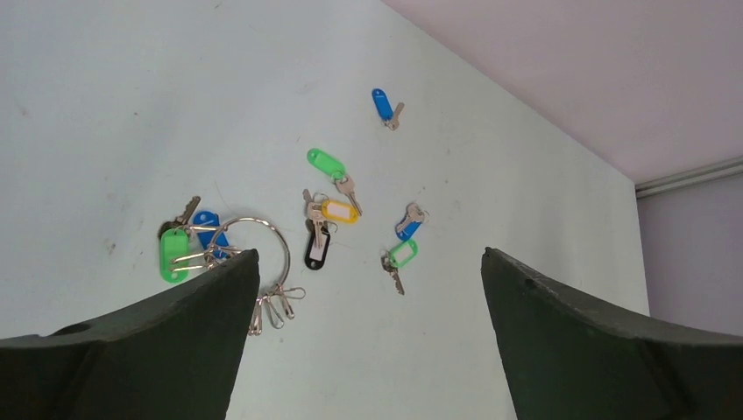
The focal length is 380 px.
Q: For the green-tagged key at <326, 162> and the black-tagged key at <315, 249>, which is closer to the gripper's fingertips?
A: the black-tagged key
Q: Is moving the gripper left a move toward the blue-capped key at <206, 218>? True or false?
A: true
Q: Considering only the vertical axis of the image, is the green-capped key at <173, 255> down or up from the green-tagged key at <326, 162>?
A: down
Q: The green-tagged key at <326, 162> stays where it is. Does the green-capped key at <173, 255> need to be moved left or right to reach it?
A: right
Q: For a robot that picked up the green-capped key at <173, 255>, which way would it carry it to reach the yellow-tagged key at <338, 212>, left or right in the frame?
A: right
Q: Say the robot moves its gripper 30 centimetres forward in the direction it's pointing. Would the fingertips end up past where they'd be level with the blue-capped key at <206, 218>? True or false?
A: true
